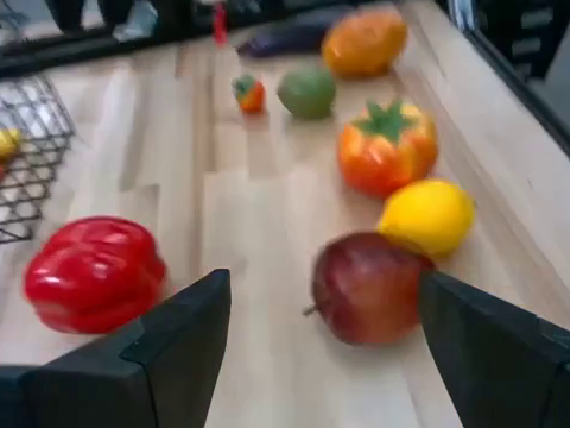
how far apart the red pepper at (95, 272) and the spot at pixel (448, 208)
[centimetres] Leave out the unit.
23.2
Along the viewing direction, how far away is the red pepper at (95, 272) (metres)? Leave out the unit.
0.241
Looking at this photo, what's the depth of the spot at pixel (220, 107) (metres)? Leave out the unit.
0.443
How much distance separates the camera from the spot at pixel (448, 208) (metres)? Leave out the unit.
0.255
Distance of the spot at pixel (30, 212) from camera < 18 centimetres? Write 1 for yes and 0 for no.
0
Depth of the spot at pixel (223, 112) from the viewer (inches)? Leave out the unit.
17.2
